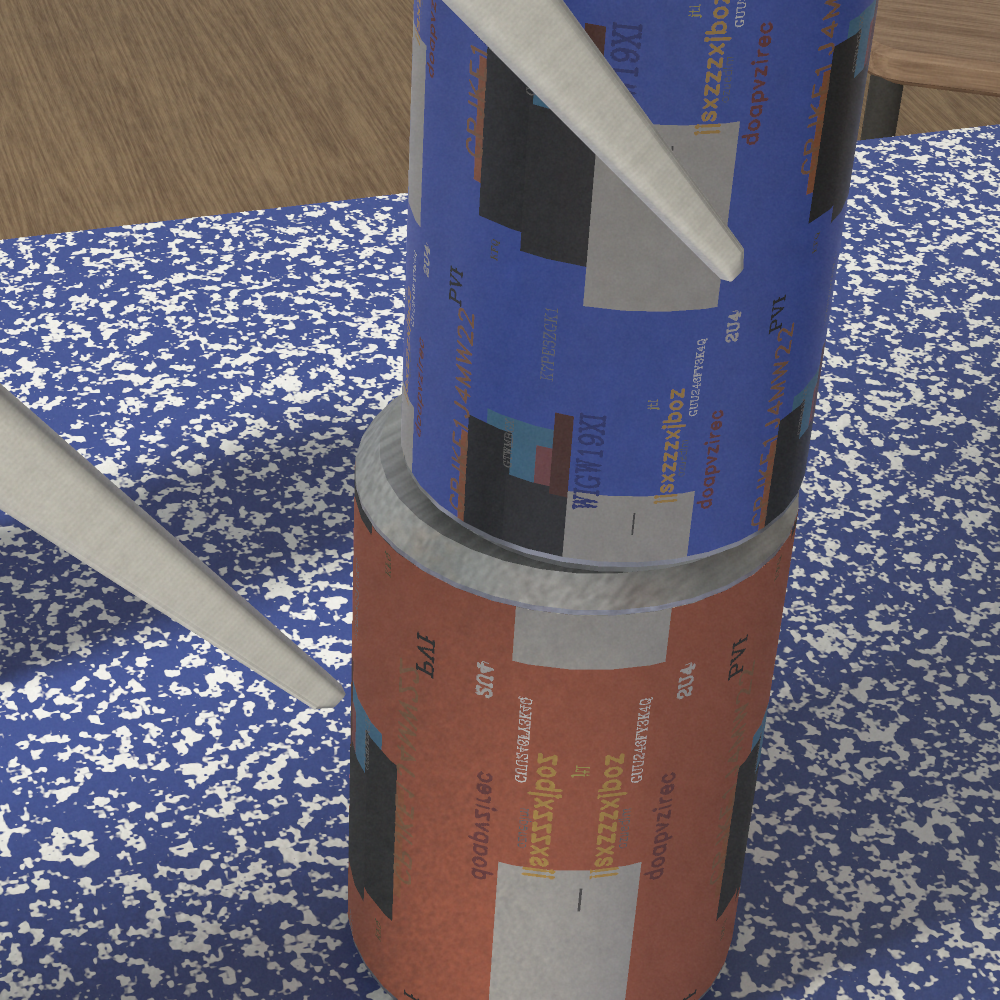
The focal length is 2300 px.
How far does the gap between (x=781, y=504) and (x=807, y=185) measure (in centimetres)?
5.9

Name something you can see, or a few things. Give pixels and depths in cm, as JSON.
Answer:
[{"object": "can", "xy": [547, 754], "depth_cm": 37.1}]

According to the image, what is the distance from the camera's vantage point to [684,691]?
0.369 meters

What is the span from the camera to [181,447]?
56.9cm

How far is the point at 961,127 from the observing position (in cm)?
281.8

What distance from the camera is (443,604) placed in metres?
0.362

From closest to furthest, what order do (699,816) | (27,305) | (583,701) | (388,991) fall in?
(583,701)
(699,816)
(388,991)
(27,305)

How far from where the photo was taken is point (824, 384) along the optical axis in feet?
1.994

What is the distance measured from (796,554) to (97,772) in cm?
17.5

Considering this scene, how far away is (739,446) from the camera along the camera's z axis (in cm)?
34.3

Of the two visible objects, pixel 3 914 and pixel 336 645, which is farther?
pixel 336 645

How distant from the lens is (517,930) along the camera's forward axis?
1.297 ft

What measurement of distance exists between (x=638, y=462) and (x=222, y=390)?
27.0 centimetres

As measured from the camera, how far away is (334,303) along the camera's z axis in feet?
2.062

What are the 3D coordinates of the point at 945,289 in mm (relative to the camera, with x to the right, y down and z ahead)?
(126, -60, 652)

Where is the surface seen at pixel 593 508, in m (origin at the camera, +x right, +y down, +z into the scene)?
(0.014, 0.001, 0.343)

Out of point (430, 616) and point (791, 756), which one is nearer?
point (430, 616)
